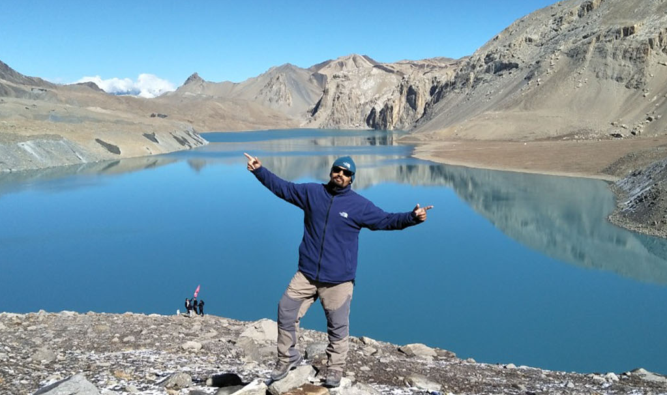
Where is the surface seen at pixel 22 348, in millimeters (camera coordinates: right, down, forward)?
(-4529, 2197, 8117)

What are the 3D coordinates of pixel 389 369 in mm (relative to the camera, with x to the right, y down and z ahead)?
(790, 2430, 7871)

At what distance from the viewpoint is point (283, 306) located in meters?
5.44

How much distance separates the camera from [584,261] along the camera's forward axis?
72.4 ft

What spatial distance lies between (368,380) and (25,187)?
4195 cm

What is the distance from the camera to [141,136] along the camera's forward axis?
75.4 meters

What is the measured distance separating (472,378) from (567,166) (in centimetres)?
4632

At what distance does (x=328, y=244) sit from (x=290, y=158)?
63.9 meters

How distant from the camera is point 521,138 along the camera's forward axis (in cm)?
7447

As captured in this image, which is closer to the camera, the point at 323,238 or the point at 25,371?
the point at 323,238

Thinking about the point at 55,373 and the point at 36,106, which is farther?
the point at 36,106

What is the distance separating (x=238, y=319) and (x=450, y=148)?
62414mm

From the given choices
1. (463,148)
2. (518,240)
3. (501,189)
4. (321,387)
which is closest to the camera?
(321,387)

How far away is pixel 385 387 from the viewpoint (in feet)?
21.6

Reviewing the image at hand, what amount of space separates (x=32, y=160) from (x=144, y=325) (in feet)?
165

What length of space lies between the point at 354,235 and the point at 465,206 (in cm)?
3043

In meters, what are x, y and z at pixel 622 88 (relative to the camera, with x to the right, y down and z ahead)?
(39.83, -14.98, 76.67)

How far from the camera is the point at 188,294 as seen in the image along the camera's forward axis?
1702 centimetres

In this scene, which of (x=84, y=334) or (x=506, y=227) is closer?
(x=84, y=334)

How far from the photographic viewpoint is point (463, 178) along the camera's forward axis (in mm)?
48787

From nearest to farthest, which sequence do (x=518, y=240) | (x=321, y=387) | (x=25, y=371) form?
(x=321, y=387), (x=25, y=371), (x=518, y=240)

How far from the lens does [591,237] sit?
2597 centimetres

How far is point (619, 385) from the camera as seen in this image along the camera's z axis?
8.31 m
